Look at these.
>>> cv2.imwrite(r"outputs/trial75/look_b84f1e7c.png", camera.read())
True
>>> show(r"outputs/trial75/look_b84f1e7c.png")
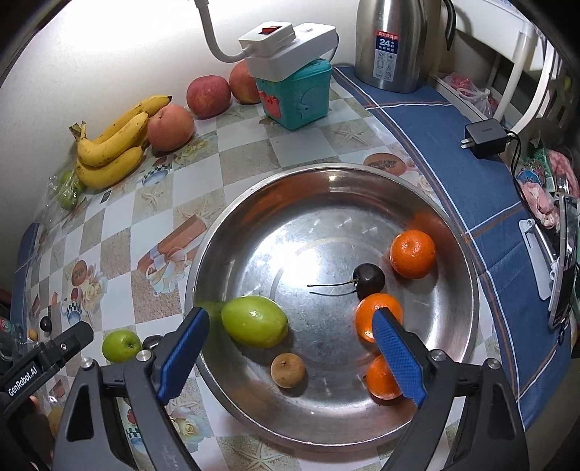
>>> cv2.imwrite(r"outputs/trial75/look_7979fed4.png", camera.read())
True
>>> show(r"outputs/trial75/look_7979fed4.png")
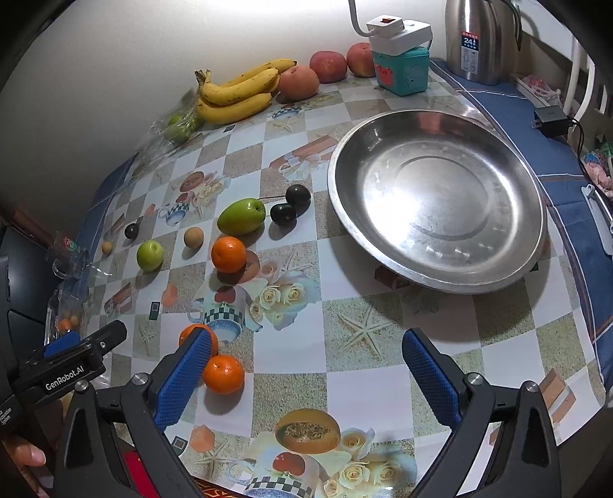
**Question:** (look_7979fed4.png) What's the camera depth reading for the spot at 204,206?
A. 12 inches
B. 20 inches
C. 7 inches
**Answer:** A

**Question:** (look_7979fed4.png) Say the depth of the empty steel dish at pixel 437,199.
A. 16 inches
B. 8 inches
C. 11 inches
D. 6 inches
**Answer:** B

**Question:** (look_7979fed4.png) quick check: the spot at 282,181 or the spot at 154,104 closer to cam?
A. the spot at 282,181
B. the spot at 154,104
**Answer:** A

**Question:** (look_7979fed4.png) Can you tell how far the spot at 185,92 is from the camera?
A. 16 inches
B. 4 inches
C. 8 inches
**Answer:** A

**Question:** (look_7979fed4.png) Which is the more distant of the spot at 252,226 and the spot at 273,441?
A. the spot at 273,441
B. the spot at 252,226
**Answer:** B

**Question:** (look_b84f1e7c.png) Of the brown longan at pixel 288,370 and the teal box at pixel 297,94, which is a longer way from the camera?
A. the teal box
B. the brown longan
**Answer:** A

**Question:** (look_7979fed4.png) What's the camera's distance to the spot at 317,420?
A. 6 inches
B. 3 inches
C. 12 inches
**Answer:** A

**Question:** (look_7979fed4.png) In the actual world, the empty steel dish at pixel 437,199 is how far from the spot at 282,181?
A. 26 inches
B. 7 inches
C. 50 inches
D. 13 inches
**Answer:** B

